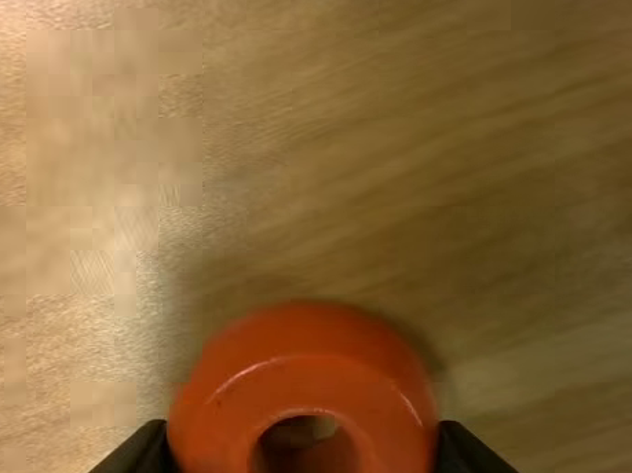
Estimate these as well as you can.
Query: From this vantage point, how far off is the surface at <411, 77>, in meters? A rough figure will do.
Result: 0.09 m
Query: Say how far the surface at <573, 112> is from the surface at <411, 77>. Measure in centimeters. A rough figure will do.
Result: 3 cm
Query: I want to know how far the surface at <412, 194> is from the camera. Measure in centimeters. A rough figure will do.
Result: 9 cm
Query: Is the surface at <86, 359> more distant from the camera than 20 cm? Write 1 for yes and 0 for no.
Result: 0
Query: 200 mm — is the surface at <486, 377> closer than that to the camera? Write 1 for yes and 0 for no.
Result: 1
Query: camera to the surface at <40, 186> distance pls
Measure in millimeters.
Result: 90 mm
